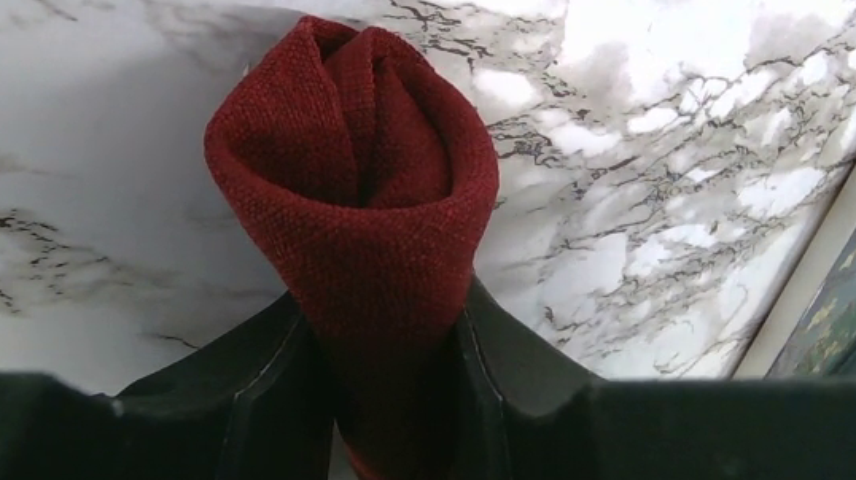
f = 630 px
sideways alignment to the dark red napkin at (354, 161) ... Left: 0.5 centimetres.
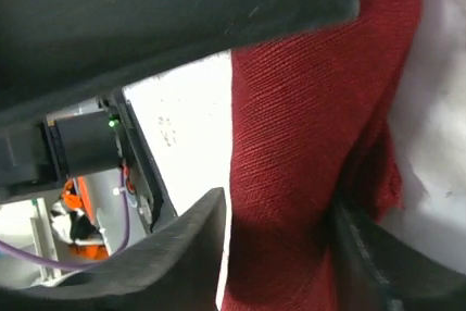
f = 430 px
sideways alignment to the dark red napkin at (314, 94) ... Right: 1.1 centimetres.
